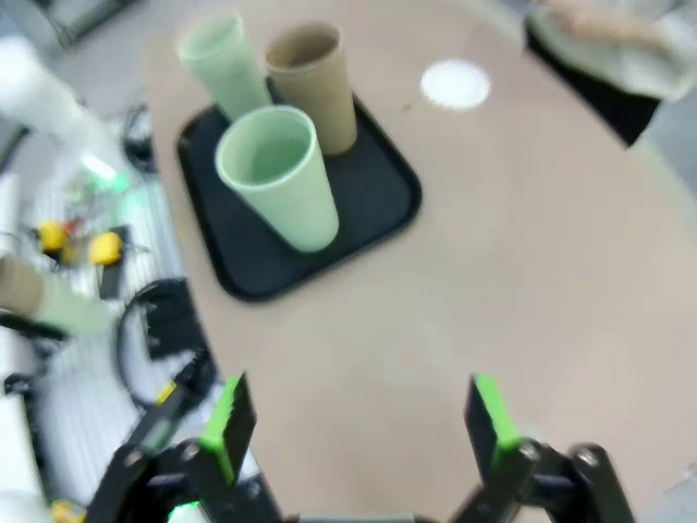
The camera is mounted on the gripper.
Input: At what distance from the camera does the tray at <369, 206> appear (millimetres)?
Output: 455 millimeters
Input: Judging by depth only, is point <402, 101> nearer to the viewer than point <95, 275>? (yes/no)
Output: Yes
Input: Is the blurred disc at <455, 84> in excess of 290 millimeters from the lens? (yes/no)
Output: Yes
